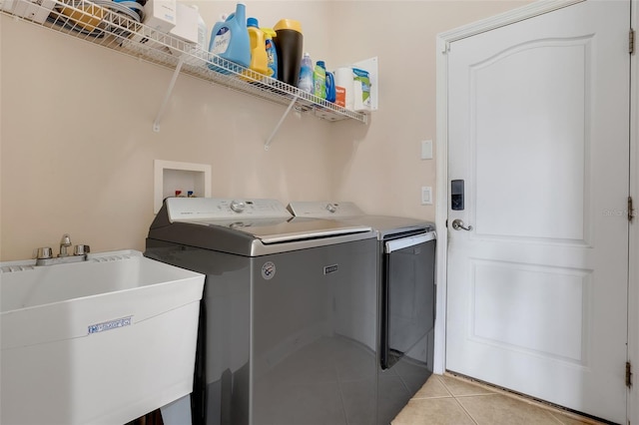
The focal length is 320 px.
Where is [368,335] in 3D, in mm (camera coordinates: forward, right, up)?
(1406, 215, -536)

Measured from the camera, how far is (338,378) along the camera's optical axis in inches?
49.9

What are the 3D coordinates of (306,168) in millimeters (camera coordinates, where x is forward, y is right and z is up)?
(2352, -98, 323)

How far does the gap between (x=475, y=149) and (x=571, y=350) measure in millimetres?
1189

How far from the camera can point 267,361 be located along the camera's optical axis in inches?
39.5

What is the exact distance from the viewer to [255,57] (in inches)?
59.0

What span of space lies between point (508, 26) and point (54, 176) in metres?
2.34

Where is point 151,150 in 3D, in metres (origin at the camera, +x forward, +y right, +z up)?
(1.48, -0.77, 0.29)

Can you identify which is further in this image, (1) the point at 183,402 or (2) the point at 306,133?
(2) the point at 306,133

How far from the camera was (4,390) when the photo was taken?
2.28 feet

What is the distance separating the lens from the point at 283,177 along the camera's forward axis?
2152 millimetres

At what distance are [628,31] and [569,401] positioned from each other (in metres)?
1.85

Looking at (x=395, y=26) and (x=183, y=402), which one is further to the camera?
(x=395, y=26)

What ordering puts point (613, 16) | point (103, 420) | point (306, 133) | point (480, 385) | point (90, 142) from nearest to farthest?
point (103, 420)
point (90, 142)
point (613, 16)
point (480, 385)
point (306, 133)

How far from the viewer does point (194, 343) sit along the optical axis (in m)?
1.06

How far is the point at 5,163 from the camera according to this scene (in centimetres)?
110

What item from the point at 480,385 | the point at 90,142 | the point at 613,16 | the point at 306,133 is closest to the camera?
the point at 90,142

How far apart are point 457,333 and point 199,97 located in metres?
2.04

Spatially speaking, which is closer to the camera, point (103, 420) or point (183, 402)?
point (103, 420)

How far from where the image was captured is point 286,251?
106 cm

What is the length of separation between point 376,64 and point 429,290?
1.60 m

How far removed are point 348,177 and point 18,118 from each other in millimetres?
1871

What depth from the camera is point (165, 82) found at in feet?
5.02
